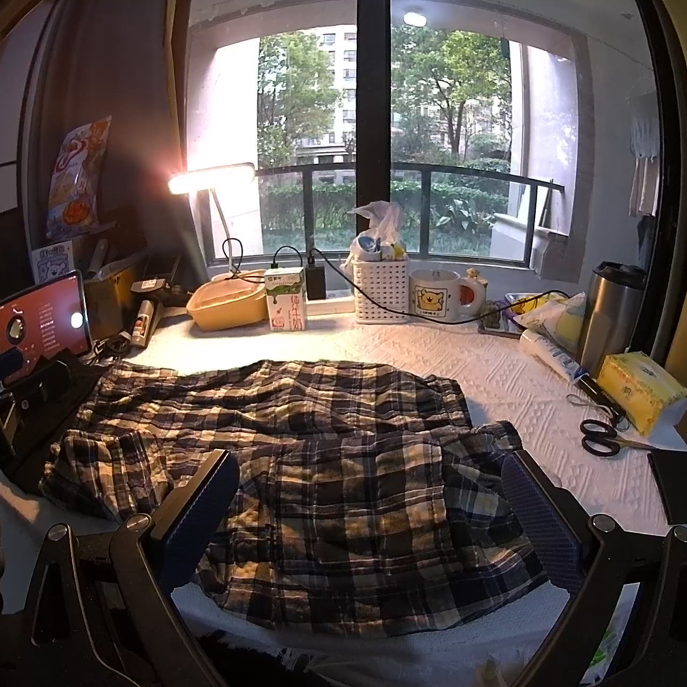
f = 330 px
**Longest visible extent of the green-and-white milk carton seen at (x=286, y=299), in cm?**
About 10.8 cm.

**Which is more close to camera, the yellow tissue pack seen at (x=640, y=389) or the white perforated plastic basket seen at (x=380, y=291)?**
The closer one is the yellow tissue pack.

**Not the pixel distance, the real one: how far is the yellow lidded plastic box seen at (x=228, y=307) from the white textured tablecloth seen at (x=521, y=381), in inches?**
Close to 18.7 in.

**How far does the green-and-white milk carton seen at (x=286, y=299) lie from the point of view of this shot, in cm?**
The depth is 52.5 cm.

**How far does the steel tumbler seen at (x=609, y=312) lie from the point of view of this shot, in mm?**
The depth is 347 mm.

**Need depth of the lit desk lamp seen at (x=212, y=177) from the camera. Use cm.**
Approximately 42.7 cm.

